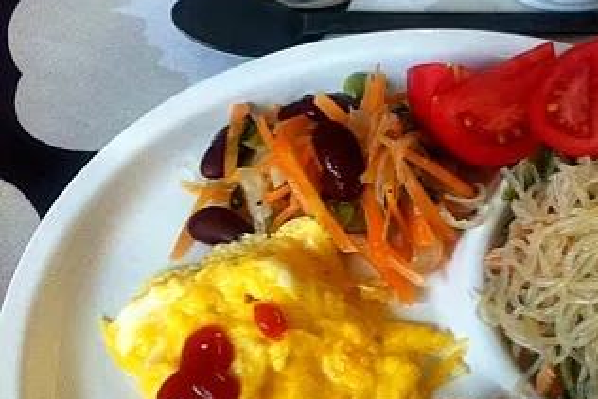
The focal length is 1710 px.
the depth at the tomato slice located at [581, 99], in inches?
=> approximately 18.4 inches
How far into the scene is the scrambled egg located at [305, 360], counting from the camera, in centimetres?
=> approximately 44.8 centimetres
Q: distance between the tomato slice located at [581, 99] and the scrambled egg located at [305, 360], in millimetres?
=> approximately 103 millimetres
